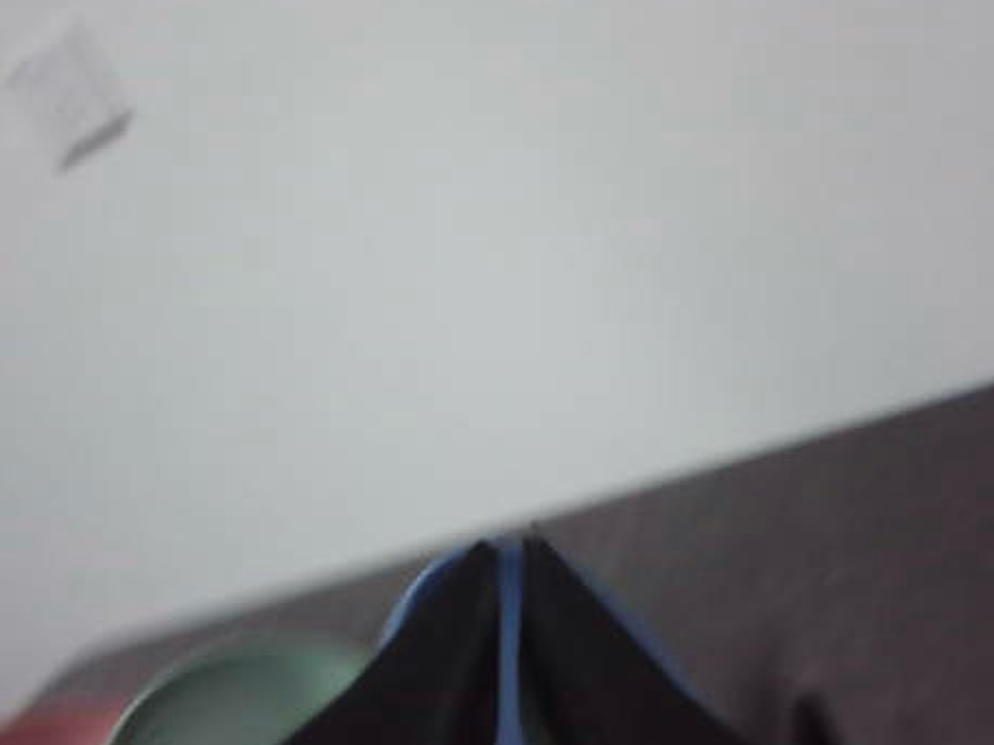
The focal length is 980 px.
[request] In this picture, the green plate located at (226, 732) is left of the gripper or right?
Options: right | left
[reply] left
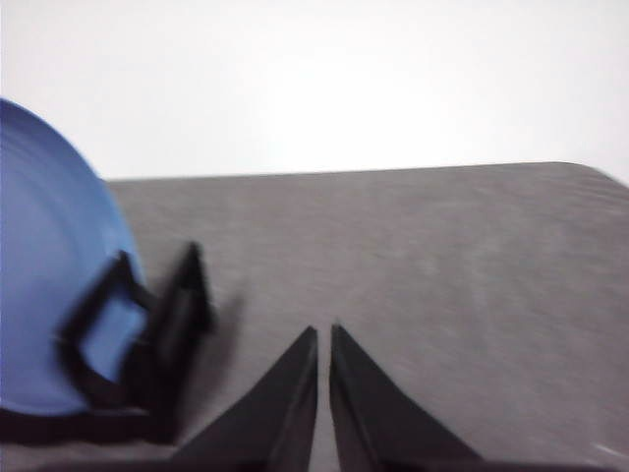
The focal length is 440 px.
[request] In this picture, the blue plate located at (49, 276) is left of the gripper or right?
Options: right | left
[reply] left
